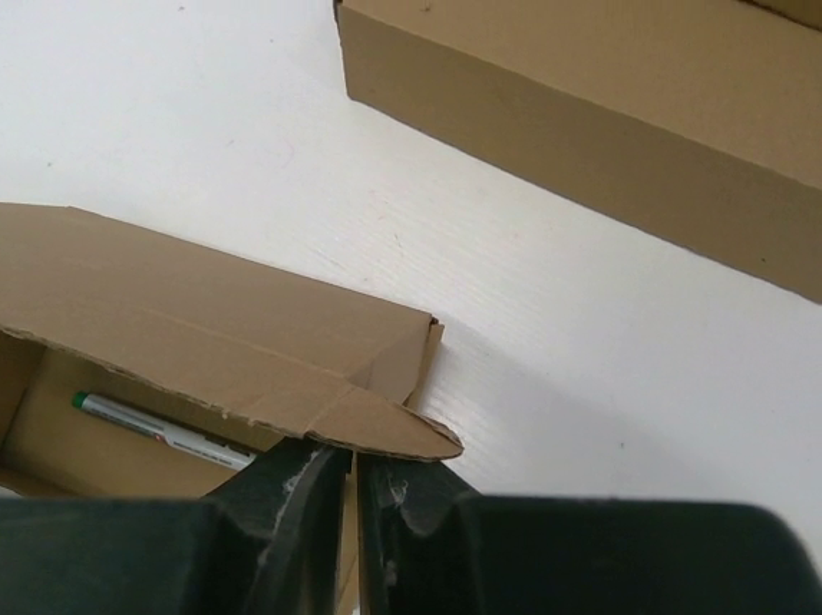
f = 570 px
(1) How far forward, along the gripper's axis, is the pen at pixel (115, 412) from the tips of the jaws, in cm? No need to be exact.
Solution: 7 cm
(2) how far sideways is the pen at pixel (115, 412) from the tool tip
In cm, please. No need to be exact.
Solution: left: 12 cm
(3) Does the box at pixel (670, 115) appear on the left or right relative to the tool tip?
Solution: right
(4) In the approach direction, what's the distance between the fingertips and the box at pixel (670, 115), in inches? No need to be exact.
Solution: 5 in
